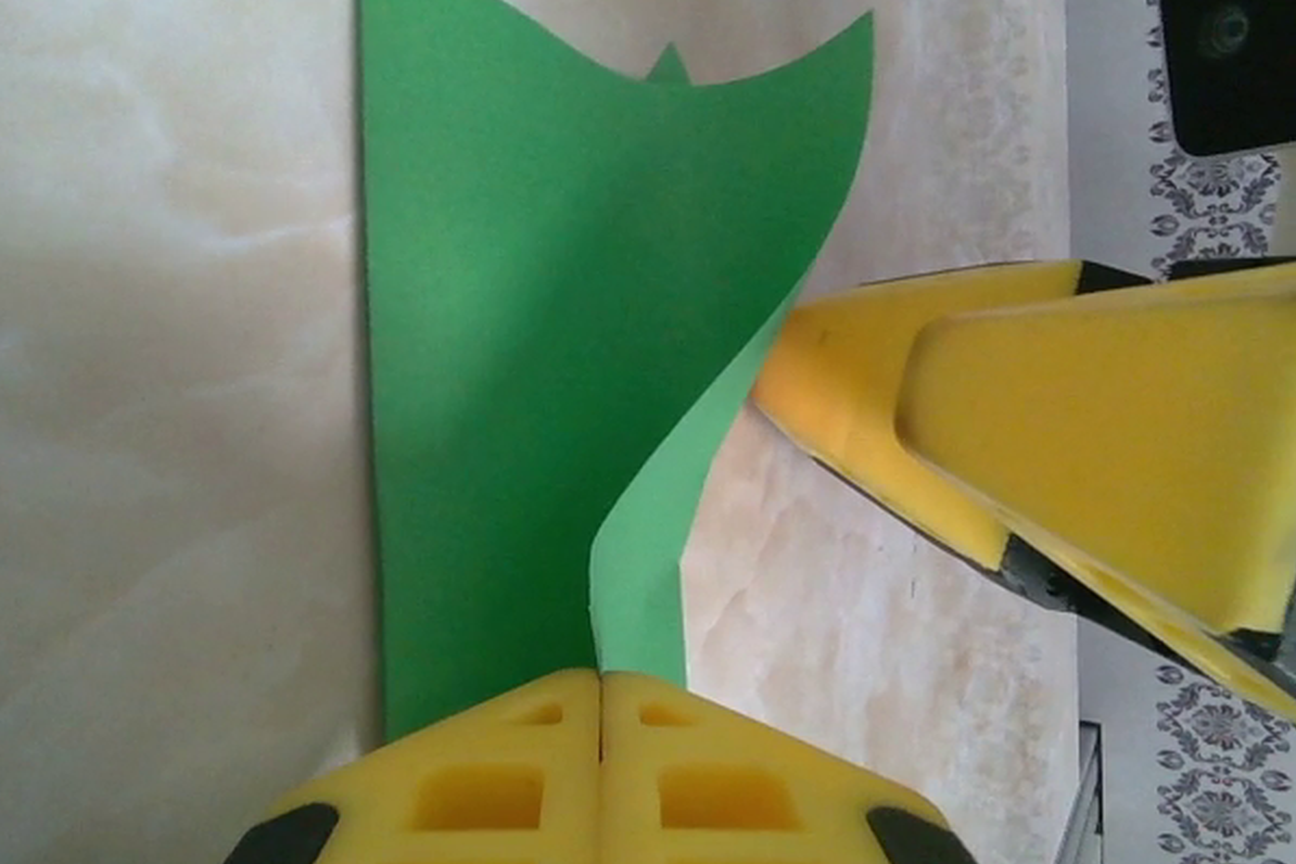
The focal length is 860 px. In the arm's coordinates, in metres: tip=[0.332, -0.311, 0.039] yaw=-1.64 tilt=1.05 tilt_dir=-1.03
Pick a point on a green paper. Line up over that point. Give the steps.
Green paper: at (595, 235)
Spot straight below the gripper: (472, 688)
Offset right in the image ~ 0.021 m
Offset up in the image ~ 0.061 m
Image right, in the arm's axes = (cos(yaw), sin(yaw)) = (cos(-1.64), sin(-1.64)) = (-0.069, -0.998)
Image up, in the arm's axes = (-sin(yaw), cos(yaw)) = (0.998, -0.069)
Move = offset right * image right + offset up * image up = 0.021 * (-0.069, -0.998) + 0.061 * (0.998, -0.069) = (0.059, -0.025) m
New position = tip + move = (0.332, -0.311) + (0.059, -0.025) = (0.391, -0.336) m
Length of the move = sqrt(0.059**2 + (-0.025)**2) = 0.064 m
Lined up to begin with (within 0.02 m)? 0.064 >= 0.02, so no
